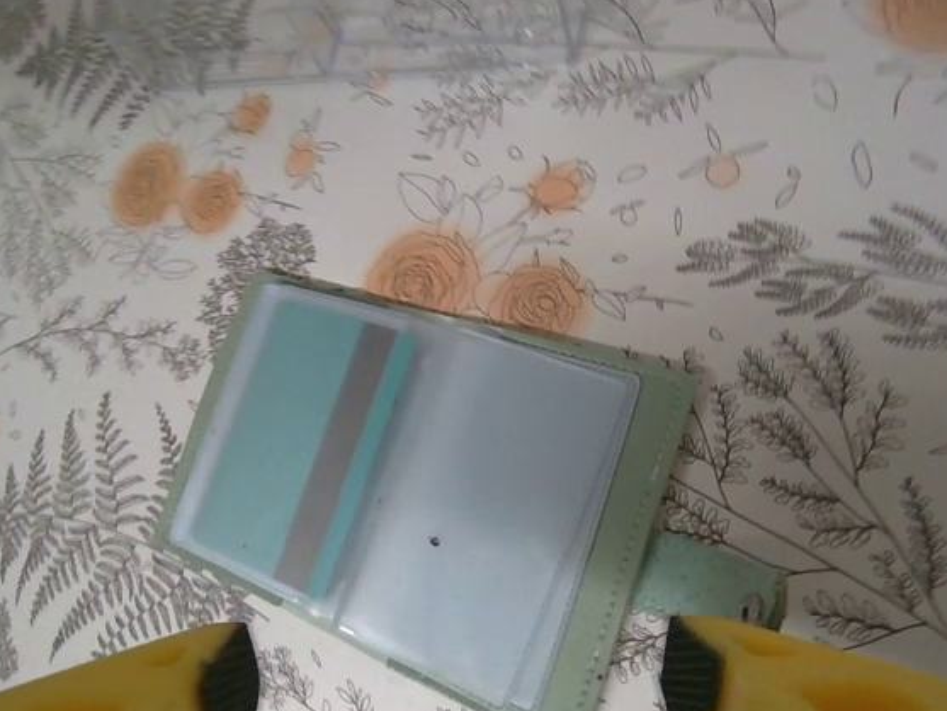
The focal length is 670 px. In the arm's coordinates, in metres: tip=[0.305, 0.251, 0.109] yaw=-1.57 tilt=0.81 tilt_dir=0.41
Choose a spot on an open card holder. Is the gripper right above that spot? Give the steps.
Open card holder: pixel (432, 517)
Spot straight below the gripper: (590, 623)
Error right in the image ≈ -0.044 m
Error up in the image ≈ 0.029 m
Image right, in the arm's axes = (cos(yaw), sin(yaw)) = (cos(-1.57), sin(-1.57)) = (0.001, -1.000)
Image up, in the arm's axes = (-sin(yaw), cos(yaw)) = (1.000, 0.001)
Move = error right × image right + error up × image up = -0.044 × (0.001, -1.000) + 0.029 × (1.000, 0.001) = (0.029, 0.044) m
Goal = tip + move = (0.305, 0.251) + (0.029, 0.044) = (0.334, 0.295) m
Distance to move = √(0.029² + 0.044²) = 0.053 m
Lined up (within 0.02 m)? 0.053 ≥ 0.02, so no
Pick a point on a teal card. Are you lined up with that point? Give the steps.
Teal card: pixel (305, 449)
Spot straight below the gripper: (590, 623)
Error right in the image ≈ -0.087 m
Error up in the image ≈ 0.053 m
Image right, in the arm's axes = (cos(yaw), sin(yaw)) = (cos(-1.57), sin(-1.57)) = (0.001, -1.000)
Image up, in the arm's axes = (-sin(yaw), cos(yaw)) = (1.000, 0.001)
Move = error right × image right + error up × image up = -0.087 × (0.001, -1.000) + 0.053 × (1.000, 0.001) = (0.053, 0.087) m
Goal = tip + move = (0.305, 0.251) + (0.053, 0.087) = (0.358, 0.338) m
Distance to move = √(0.053² + 0.087²) = 0.102 m
Lined up (within 0.02 m)? 0.102 ≥ 0.02, so no
